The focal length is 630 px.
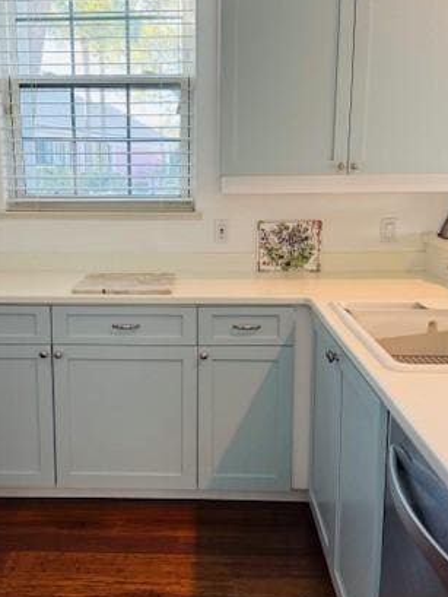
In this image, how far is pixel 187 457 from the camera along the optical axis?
2.51 metres

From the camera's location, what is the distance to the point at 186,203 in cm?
285

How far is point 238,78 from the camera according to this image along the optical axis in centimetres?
242

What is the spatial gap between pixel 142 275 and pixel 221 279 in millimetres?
352

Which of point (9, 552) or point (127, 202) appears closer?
point (9, 552)

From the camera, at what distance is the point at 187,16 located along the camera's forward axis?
2700 millimetres

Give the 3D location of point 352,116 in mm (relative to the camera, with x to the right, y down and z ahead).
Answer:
(494, -706, 2450)

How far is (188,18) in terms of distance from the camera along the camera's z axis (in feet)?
8.86

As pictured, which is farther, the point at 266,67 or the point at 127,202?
the point at 127,202

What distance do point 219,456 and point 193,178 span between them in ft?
3.99

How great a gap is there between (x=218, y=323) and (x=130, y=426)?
0.55m

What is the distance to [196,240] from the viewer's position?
9.37 ft

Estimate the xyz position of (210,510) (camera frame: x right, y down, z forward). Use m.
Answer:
(-0.06, 0.85, 2.54)

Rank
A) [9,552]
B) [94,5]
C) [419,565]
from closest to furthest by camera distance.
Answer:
[419,565]
[9,552]
[94,5]

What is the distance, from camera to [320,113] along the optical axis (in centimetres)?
245

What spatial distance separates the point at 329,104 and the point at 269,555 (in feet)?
5.56

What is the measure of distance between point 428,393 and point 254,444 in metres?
1.22

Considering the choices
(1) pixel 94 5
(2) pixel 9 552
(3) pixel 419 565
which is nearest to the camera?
(3) pixel 419 565

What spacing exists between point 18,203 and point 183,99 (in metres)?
0.89

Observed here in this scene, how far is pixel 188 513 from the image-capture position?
251 cm

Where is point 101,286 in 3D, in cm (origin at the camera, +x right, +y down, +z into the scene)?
(-50, -5, 250)

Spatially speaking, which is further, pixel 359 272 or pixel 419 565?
pixel 359 272

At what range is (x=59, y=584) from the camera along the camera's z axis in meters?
2.07
